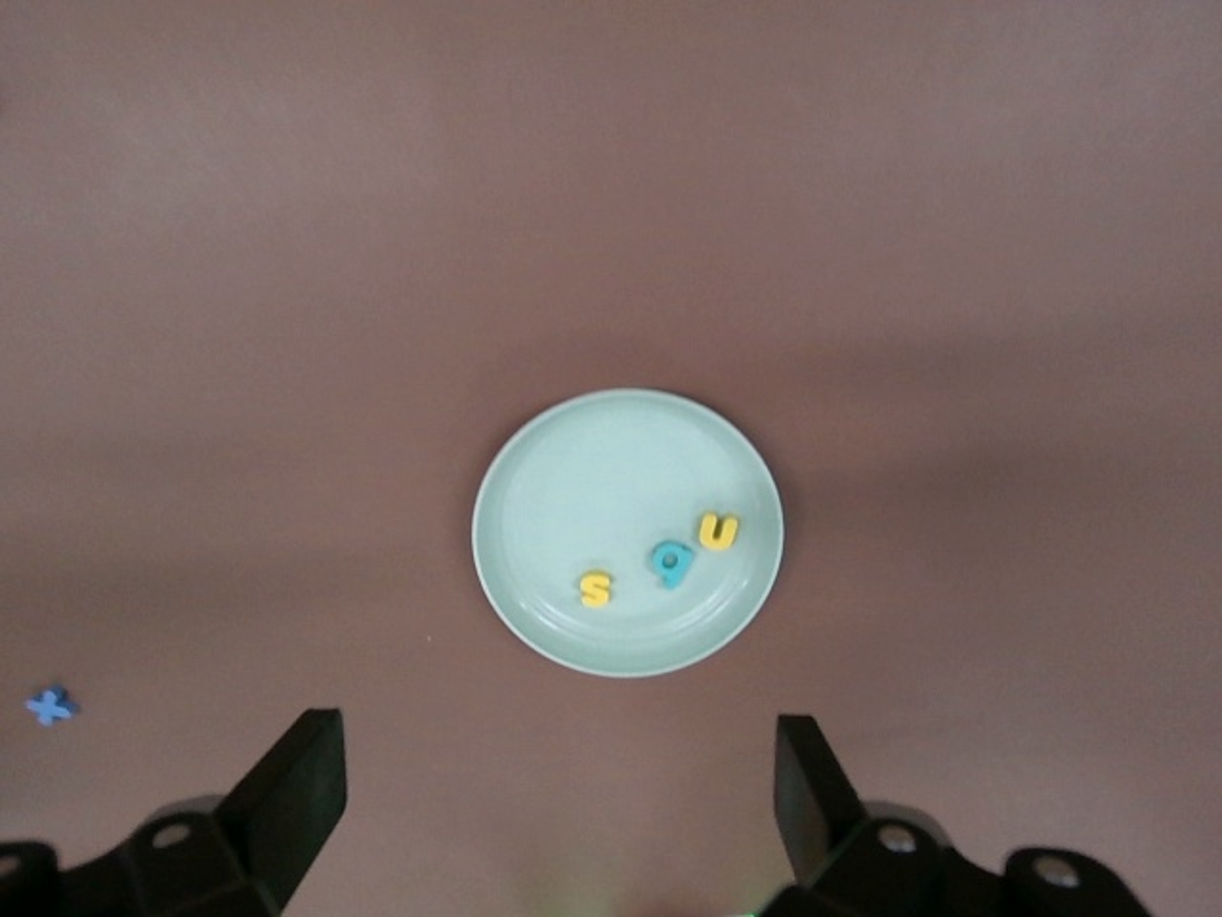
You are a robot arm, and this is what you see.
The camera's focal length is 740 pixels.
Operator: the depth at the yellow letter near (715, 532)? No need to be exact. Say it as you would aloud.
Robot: four hundred eighty-eight millimetres
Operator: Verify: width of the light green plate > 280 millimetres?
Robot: nope
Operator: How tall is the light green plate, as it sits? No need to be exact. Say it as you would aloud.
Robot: eighteen millimetres
